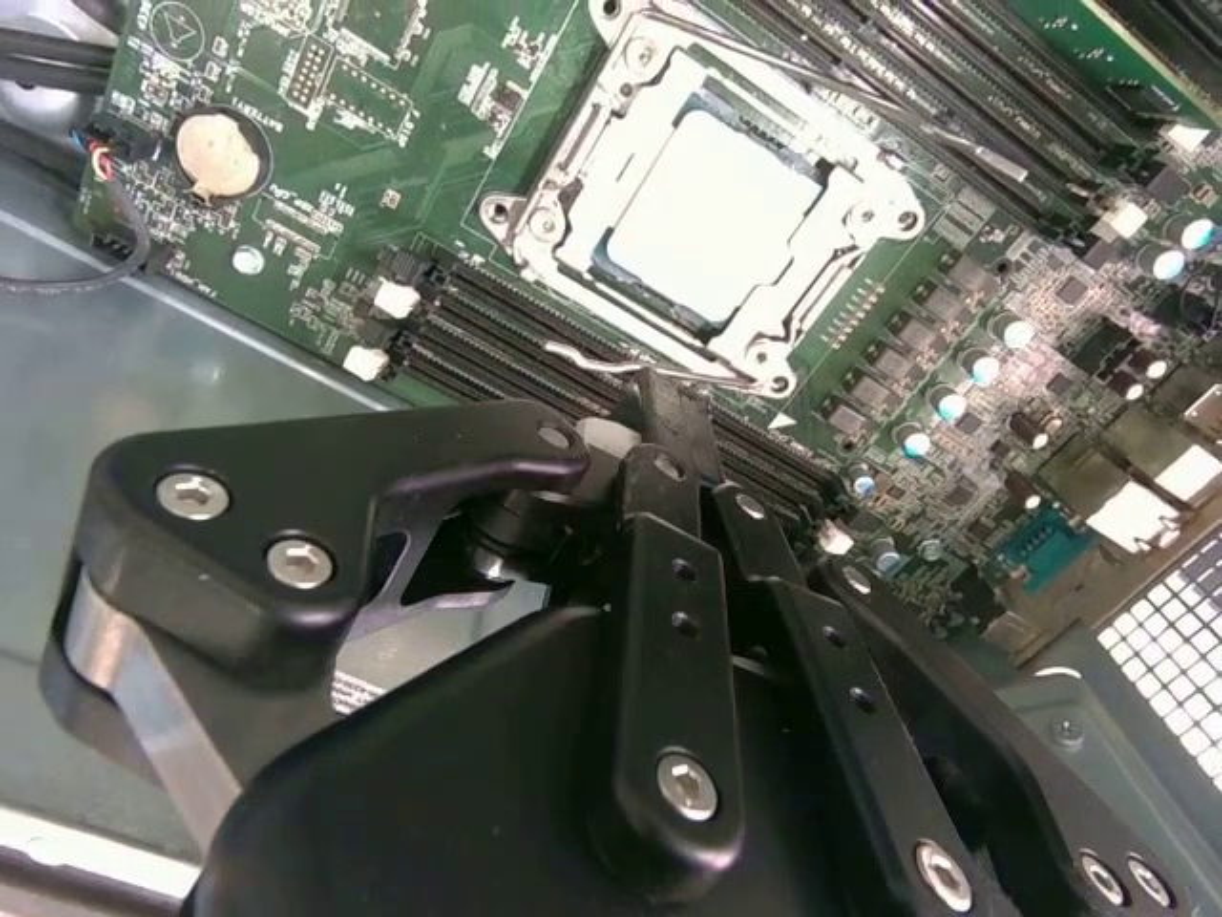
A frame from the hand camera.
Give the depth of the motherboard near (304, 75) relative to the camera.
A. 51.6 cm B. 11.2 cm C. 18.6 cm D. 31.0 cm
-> C. 18.6 cm
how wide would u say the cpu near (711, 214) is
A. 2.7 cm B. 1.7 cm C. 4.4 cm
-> C. 4.4 cm
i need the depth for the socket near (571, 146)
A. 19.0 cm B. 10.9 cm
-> A. 19.0 cm
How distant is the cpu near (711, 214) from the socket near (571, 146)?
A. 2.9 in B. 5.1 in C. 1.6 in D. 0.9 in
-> C. 1.6 in
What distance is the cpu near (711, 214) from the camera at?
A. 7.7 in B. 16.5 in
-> A. 7.7 in
